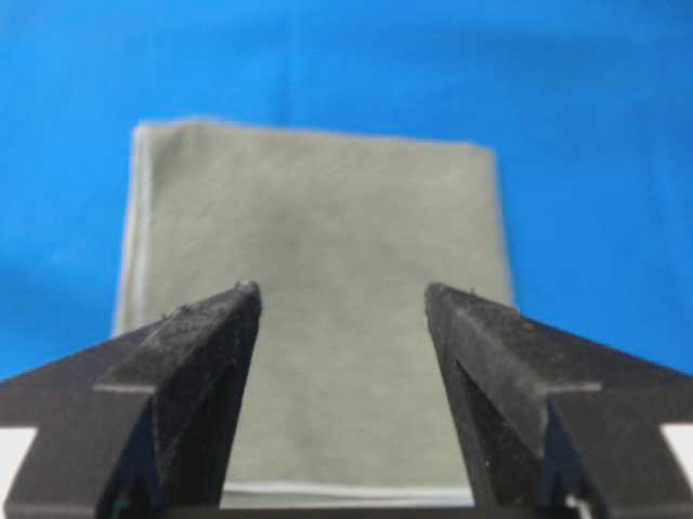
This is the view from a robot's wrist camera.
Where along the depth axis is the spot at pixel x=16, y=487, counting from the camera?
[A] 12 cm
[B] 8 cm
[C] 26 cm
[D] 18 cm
[B]
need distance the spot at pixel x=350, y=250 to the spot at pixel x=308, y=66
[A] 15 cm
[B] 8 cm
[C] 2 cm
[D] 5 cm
[A]
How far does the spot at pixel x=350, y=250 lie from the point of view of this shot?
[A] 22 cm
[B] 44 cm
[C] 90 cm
[B]
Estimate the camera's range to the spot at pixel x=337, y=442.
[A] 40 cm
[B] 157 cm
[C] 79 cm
[A]
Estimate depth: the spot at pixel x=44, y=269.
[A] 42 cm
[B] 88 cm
[A]
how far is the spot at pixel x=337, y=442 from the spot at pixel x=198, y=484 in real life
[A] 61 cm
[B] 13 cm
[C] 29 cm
[C]
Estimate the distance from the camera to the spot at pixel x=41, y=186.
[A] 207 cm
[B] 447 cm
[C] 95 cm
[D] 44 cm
[D]
